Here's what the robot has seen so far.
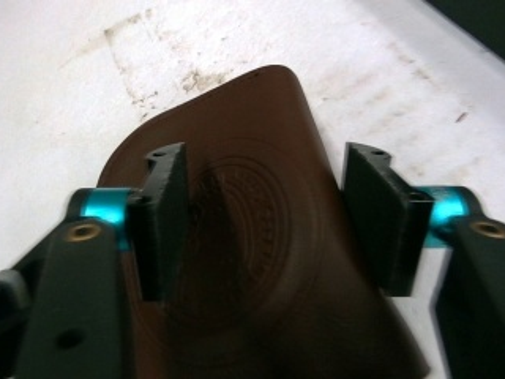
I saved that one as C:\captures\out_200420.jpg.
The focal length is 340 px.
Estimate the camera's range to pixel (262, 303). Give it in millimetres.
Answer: 93
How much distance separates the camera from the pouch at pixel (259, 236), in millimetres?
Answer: 100
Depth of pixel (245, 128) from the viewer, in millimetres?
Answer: 120
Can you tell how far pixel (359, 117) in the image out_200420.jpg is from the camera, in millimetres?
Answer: 145
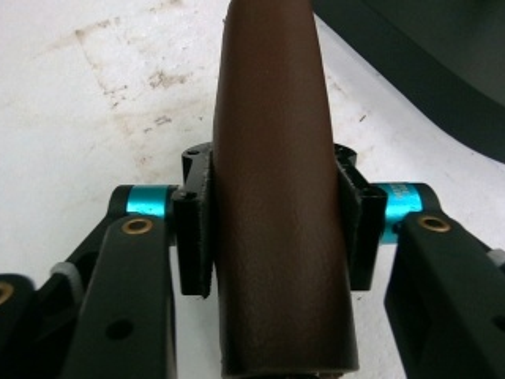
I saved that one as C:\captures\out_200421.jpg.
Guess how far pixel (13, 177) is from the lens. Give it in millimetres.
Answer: 167
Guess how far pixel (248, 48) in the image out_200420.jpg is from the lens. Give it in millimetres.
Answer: 173
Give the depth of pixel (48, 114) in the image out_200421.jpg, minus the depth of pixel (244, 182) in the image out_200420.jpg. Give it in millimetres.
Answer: 78
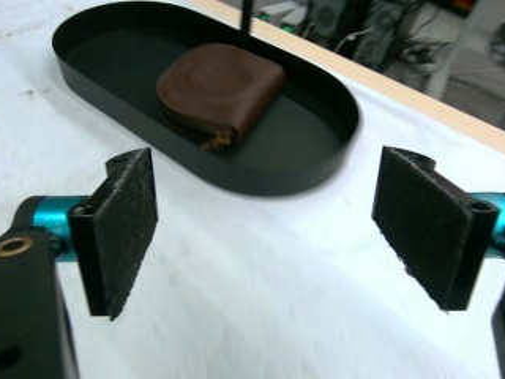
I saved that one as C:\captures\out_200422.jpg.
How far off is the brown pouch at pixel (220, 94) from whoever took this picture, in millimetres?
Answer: 271
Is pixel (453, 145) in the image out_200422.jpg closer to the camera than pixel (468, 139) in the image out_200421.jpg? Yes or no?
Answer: No.
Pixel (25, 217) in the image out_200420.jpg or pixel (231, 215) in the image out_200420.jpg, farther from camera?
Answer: pixel (25, 217) in the image out_200420.jpg
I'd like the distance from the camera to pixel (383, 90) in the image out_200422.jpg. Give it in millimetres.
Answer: 379
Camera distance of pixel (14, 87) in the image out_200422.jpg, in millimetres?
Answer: 292
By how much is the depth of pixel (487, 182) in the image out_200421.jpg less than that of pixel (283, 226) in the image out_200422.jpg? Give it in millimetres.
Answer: 58
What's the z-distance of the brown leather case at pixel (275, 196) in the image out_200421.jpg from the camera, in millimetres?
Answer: 84
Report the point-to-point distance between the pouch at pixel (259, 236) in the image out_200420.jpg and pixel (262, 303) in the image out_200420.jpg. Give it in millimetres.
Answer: 19
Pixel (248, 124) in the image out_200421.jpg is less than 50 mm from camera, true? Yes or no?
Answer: No.
